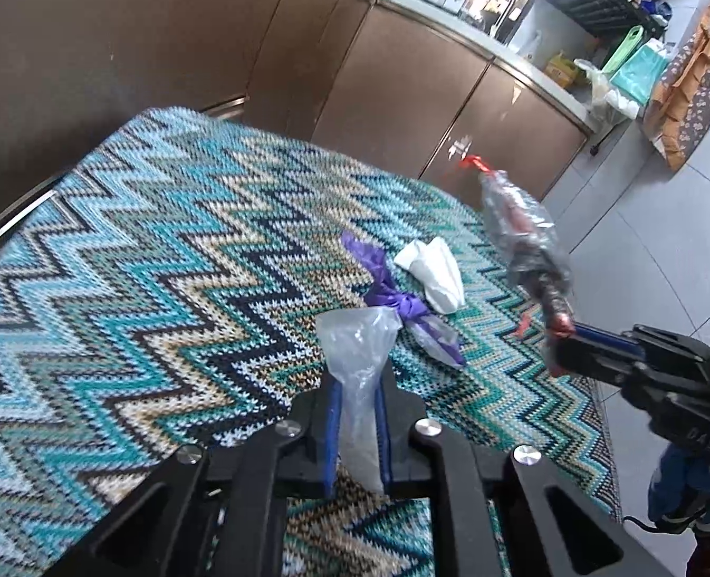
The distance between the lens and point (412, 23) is 31.2 in.
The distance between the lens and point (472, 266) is 13.7 in.
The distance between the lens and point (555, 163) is 38.0 in.
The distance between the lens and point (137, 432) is 4.8 in.
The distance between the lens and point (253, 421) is 6.1 in.
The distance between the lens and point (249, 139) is 12.8 in.
